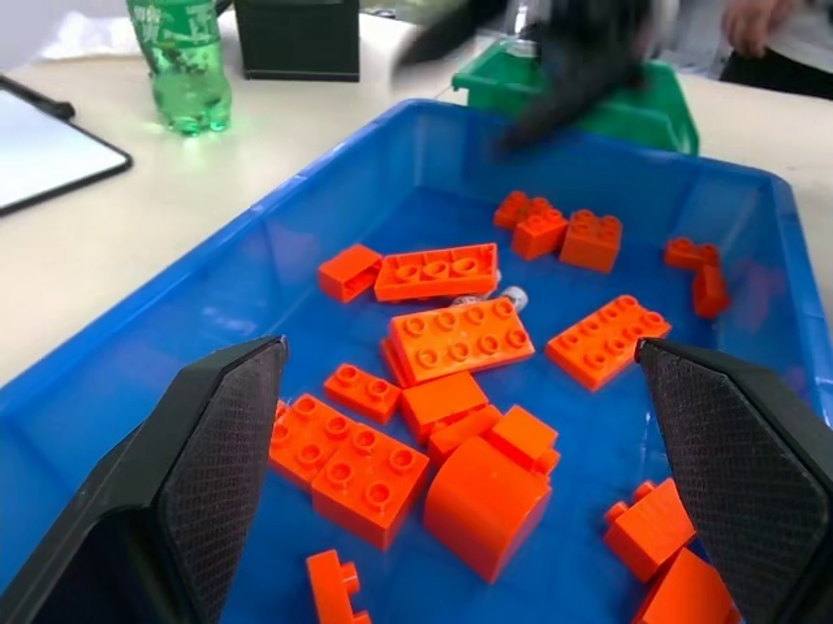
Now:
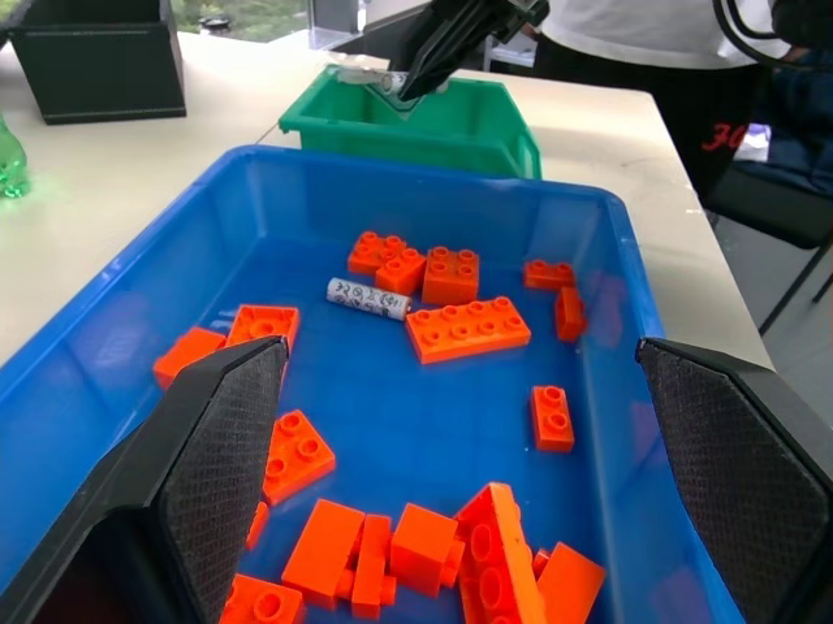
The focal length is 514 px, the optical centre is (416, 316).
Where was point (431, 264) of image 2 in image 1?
[574, 224]
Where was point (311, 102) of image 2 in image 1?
[482, 65]
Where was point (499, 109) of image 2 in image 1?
[666, 87]
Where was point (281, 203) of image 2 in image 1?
[441, 155]
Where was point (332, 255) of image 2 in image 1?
[480, 209]
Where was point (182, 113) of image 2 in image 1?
[356, 79]
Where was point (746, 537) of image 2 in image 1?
on the gripper
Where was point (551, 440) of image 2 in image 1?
hidden
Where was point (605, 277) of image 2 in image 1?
[757, 255]
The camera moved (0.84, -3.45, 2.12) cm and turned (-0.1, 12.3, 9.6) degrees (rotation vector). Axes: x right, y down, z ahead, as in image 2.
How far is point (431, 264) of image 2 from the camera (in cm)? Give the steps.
Match in image 1: (574, 224)
Lens distortion: small
With the camera's turn undone = (574, 224) rotated by (0.1, -12.3, -9.6) degrees = (443, 211)
Disparity in y = 211 - 264 = -53 px
Pixels from centre = 211 - 316 = -105 px
Depth = (focal length * move down - pixels from centre * move ahead) / disparity = (514 * (-3.45) - (-105) * 2.12) / (-53) = (-1773.3 - (-222.6)) / (-53) = -1550.7 / (-53) = 29.3 cm
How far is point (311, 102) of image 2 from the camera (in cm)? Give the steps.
Match in image 1: (482, 65)
Lens distortion: small
With the camera's turn undone = (482, 65) rotated by (0.1, -12.3, -9.6) degrees = (329, 65)
Disparity in y = 65 - 102 = -37 px
Pixels from centre = 65 - 316 = -251 px
Depth = (focal length * move down - pixels from centre * move ahead) / disparity = (514 * (-3.45) - (-251) * 2.12) / (-37) = (-1773.3 - (-532.12)) / (-37) = -1241.18 / (-37) = 33.5 cm
